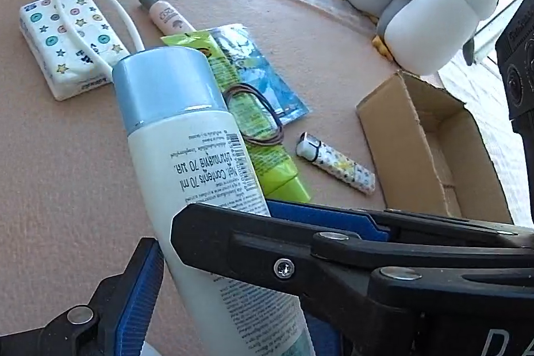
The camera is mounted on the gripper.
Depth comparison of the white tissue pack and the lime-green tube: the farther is the lime-green tube.
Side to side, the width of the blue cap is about 1.4 in.
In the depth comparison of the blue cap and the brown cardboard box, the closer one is the blue cap.
